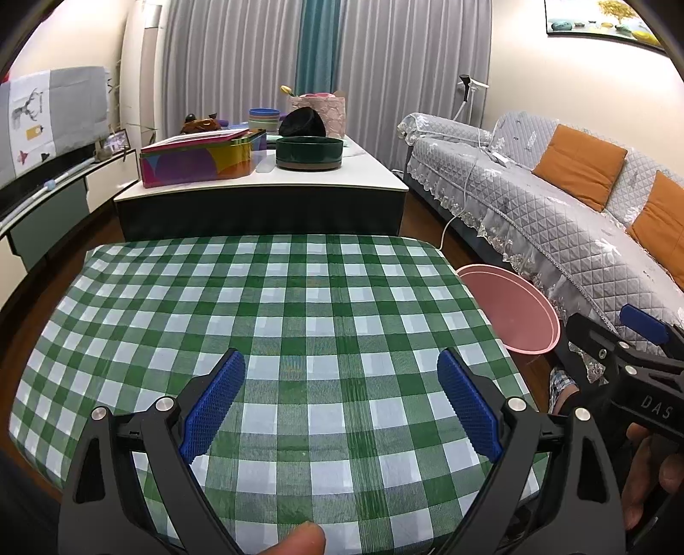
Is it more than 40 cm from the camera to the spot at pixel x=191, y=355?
No.

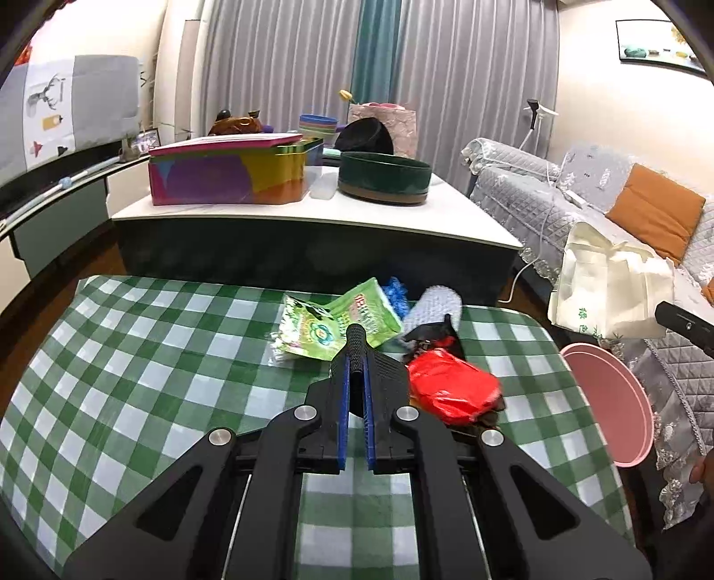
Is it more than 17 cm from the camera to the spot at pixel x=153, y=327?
Yes.

